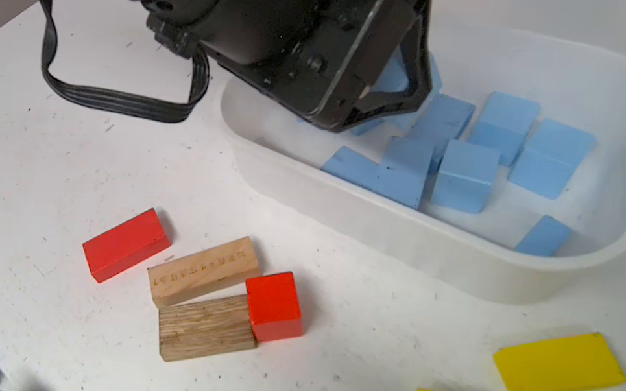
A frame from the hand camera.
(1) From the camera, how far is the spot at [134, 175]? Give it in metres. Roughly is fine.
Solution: 0.35 m.
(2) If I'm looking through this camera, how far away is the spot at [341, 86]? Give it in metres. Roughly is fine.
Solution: 0.17 m.
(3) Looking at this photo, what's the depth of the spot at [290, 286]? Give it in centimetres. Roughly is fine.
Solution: That's 27 cm.
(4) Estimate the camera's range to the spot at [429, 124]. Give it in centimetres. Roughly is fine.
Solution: Approximately 36 cm.
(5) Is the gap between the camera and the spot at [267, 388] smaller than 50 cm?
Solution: Yes
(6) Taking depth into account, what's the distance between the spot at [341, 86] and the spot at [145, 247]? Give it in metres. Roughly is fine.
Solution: Somewhere around 0.20 m.
